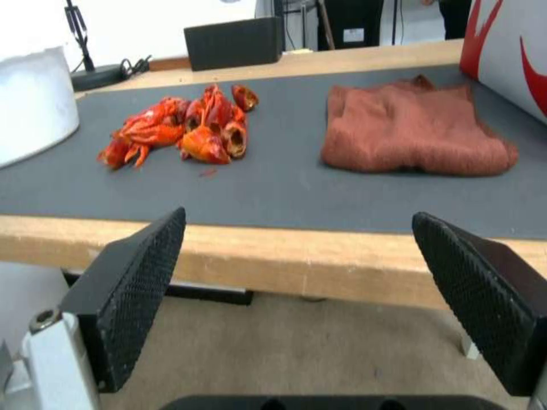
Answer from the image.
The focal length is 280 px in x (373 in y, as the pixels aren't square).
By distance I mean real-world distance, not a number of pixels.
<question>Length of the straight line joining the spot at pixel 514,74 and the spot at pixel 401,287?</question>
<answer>277 mm</answer>
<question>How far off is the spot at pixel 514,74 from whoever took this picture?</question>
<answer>305 mm</answer>
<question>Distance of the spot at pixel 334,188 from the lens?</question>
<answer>228 mm</answer>
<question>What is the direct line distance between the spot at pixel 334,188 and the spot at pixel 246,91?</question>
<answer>227 mm</answer>
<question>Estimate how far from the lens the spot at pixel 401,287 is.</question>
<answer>165 mm</answer>
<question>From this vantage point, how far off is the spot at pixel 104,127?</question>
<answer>429 mm</answer>
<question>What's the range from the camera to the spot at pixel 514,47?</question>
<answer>301 mm</answer>
